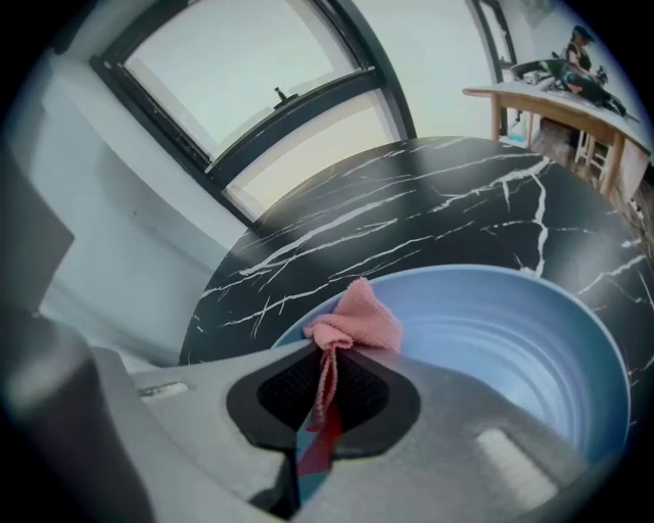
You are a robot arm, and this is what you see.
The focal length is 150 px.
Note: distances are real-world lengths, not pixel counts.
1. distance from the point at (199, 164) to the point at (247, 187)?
218 mm
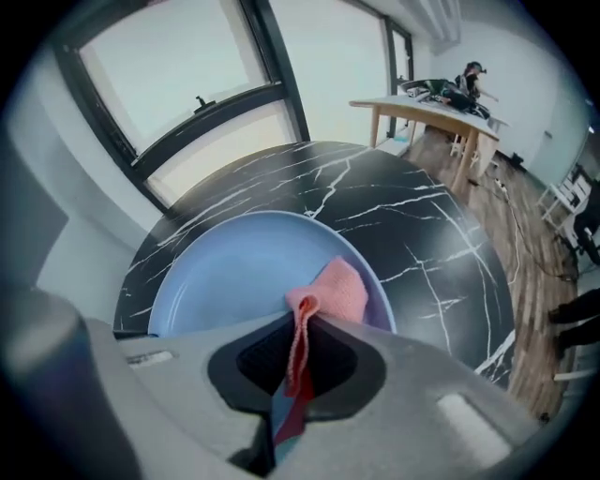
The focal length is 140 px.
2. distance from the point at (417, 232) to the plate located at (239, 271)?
199 mm
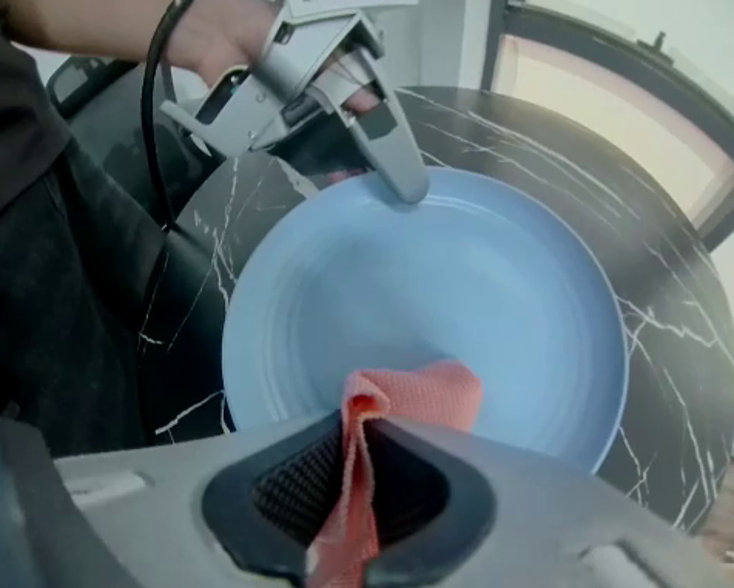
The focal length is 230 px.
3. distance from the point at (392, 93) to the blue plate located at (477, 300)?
139 mm
